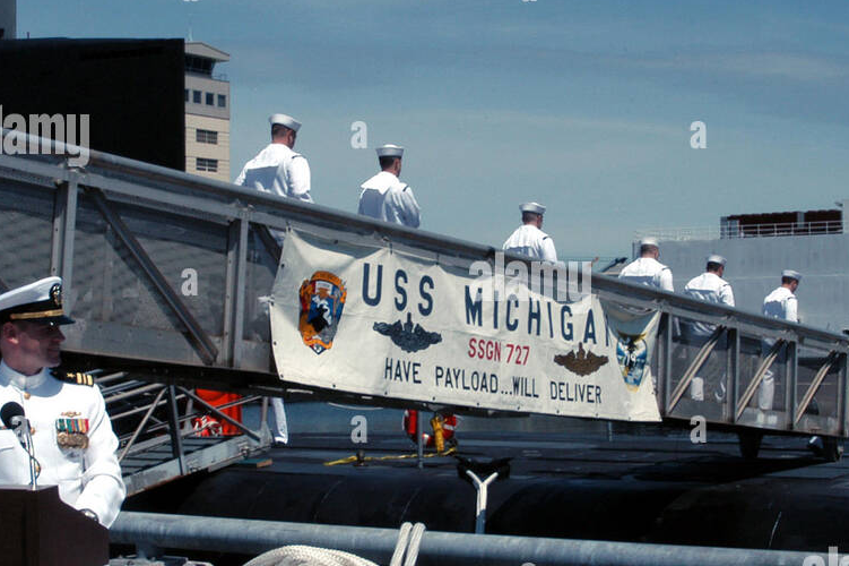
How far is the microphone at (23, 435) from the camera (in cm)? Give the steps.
Edges: (3, 404), (37, 485)
Actual span parallel to the image plane ≈ 28.2 cm
Span in pixels = √((37 − 3)² + (485 − 404)²) = 88 px
Focal length ≈ 1370 px
Distance = focal length × actual span / span in pixels = 1370 × 28.2 / 88 = 439.0 cm
